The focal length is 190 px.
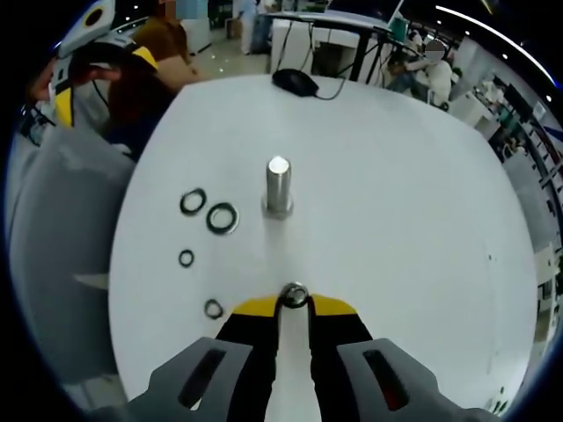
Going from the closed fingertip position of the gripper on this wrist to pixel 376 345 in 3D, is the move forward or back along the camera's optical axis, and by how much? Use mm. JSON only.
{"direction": "back", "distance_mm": 74}

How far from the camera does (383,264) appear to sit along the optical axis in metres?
0.176

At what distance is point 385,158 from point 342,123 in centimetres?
9.3

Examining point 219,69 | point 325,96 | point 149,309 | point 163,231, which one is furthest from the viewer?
point 219,69

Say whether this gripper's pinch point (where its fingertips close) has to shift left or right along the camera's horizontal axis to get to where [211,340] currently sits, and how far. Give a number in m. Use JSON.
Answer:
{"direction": "left", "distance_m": 0.034}

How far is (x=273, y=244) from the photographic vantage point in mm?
179

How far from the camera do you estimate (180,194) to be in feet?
0.647

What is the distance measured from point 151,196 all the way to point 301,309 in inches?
8.74

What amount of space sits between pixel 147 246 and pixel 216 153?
149 mm

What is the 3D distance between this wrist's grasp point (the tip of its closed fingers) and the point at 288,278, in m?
0.040

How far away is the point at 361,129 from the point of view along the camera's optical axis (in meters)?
0.274

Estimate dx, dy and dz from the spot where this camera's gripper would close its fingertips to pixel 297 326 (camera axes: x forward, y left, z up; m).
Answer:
(0.020, -0.004, -0.038)

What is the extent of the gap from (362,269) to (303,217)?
0.082 meters

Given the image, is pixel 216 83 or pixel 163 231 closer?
pixel 163 231

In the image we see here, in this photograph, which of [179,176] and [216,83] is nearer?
[179,176]

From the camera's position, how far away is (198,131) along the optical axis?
0.250 m

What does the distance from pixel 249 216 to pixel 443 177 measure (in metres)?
0.338

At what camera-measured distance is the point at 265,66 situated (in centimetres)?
224.9

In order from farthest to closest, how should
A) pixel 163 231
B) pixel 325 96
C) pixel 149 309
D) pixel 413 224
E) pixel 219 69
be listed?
pixel 219 69, pixel 325 96, pixel 413 224, pixel 163 231, pixel 149 309

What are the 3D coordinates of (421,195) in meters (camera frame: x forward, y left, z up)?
(0.222, -0.196, 0.028)

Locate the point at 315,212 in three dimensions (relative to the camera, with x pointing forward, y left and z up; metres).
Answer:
(0.198, -0.029, 0.003)

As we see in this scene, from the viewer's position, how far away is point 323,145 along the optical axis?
0.245m

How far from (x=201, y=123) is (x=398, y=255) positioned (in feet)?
1.127

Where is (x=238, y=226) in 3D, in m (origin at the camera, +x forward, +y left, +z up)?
(0.185, 0.050, -0.012)

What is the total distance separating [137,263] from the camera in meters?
0.155

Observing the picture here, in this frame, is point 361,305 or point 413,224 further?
point 413,224

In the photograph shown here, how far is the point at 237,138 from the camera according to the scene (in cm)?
24.3
